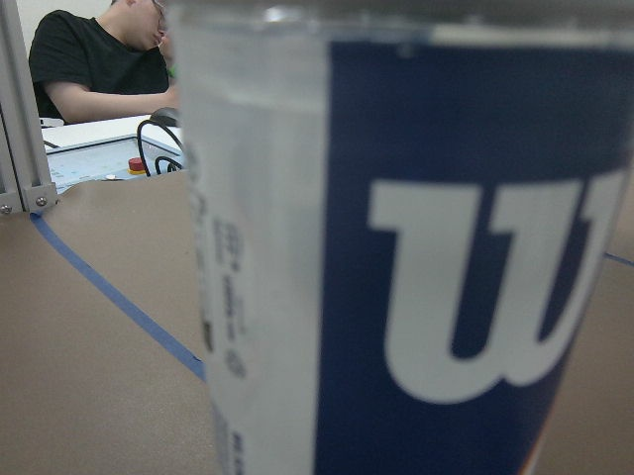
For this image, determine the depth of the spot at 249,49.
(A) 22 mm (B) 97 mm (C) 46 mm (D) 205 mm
(B)

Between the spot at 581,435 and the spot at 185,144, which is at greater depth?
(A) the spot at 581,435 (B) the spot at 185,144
(A)

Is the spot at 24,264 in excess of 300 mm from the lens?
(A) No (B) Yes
(B)

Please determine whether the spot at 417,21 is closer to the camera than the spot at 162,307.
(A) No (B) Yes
(B)

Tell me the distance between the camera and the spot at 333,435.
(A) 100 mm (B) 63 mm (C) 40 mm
(A)

